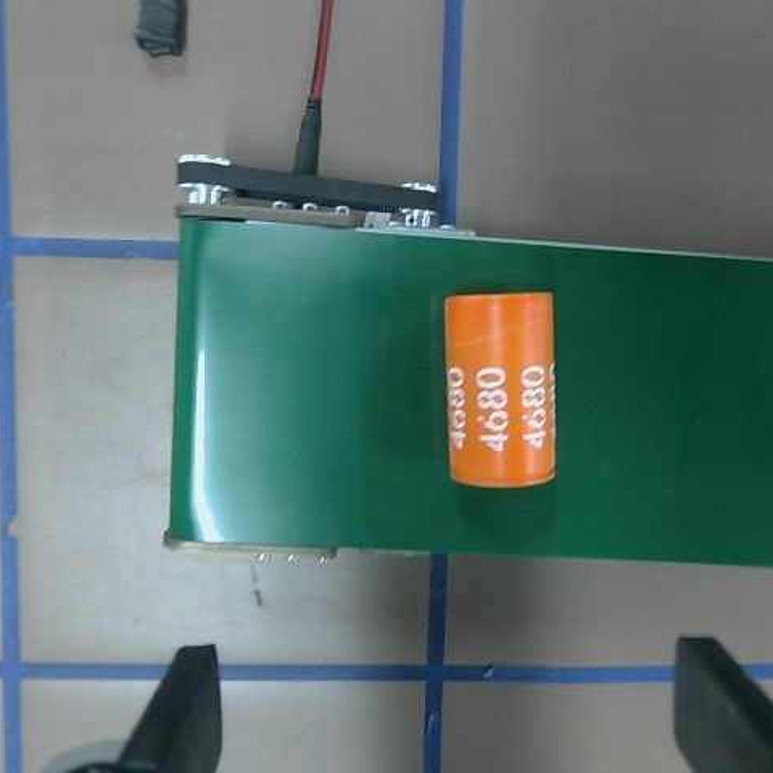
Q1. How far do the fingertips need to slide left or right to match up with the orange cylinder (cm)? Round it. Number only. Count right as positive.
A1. 4

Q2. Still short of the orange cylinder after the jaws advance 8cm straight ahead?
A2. Yep.

